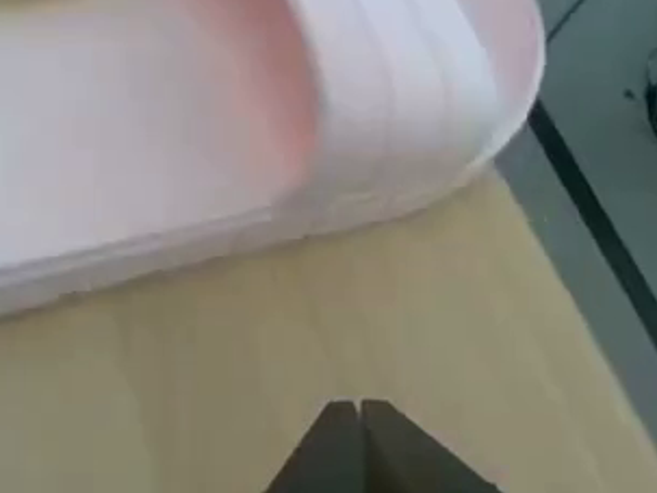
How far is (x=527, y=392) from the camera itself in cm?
21.6

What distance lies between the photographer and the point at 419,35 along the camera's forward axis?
7.84 inches

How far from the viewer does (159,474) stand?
0.175 m

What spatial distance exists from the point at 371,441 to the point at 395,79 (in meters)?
0.123

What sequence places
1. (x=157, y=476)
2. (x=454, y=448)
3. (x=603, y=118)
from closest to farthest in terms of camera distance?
(x=157, y=476), (x=454, y=448), (x=603, y=118)

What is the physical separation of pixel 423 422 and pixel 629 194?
5.323 feet

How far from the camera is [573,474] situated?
20.7cm

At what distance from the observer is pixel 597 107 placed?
1.786 meters

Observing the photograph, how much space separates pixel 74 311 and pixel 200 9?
102 mm

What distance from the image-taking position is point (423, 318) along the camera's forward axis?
21.9cm

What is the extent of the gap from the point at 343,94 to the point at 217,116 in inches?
1.78

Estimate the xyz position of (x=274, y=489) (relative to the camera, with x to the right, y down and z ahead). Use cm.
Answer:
(-0.6, 2.6, 7.2)

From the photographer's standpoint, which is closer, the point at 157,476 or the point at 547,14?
the point at 157,476

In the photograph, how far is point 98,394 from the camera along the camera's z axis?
0.180m

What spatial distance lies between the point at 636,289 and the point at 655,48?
0.774m

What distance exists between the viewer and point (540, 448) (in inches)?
8.20

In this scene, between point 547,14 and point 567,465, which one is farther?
point 547,14

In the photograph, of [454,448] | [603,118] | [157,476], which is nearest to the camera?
[157,476]

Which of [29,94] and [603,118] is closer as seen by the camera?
[29,94]

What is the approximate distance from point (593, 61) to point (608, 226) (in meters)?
0.503

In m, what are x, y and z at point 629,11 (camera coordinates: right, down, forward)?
(0.822, -0.636, 2.003)

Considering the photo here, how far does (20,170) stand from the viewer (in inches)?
7.06

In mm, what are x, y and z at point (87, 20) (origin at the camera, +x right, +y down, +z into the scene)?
(-72, -67, 211)
